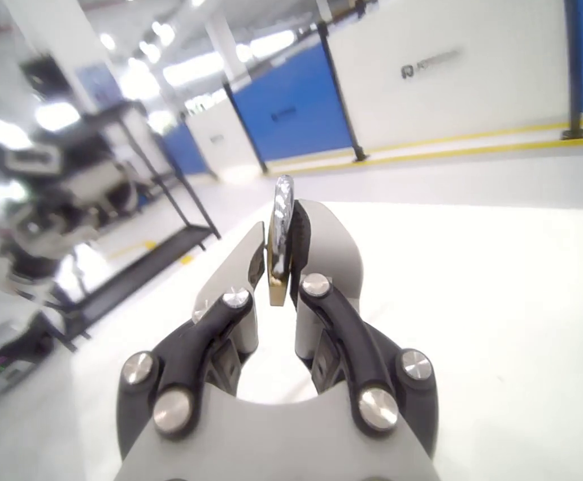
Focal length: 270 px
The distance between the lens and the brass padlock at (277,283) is 11.5 centimeters.
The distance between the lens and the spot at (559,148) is 139.1 centimeters.
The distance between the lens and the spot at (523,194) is 126.2 centimeters.
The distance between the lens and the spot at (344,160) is 269.8 centimeters.
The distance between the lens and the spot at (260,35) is 482.2 centimeters.
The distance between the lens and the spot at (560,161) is 130.4 centimeters.
